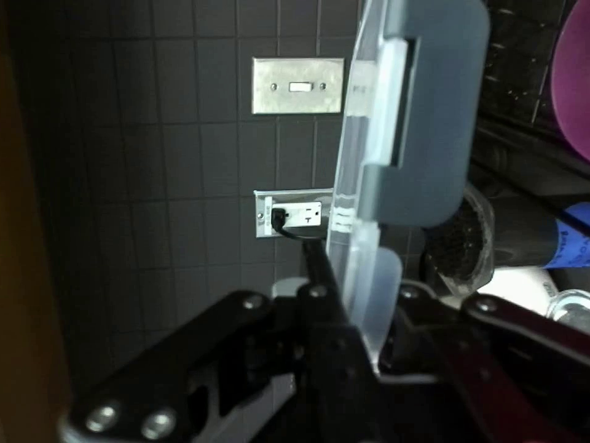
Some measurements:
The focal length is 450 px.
- Say the depth of the spot at pixel (448, 143). In cm, please. Roughly is fine. Write numbers in words.
- Thirteen centimetres
- what depth is the tiled wall near (195, 153) at
In cm, please. Roughly is fine. Write numbers in words.
- Fifty-seven centimetres
- Order the spot at pixel (524, 357) and the jar near (515, 233) by distance to the camera: which is closest?
- The spot at pixel (524, 357)
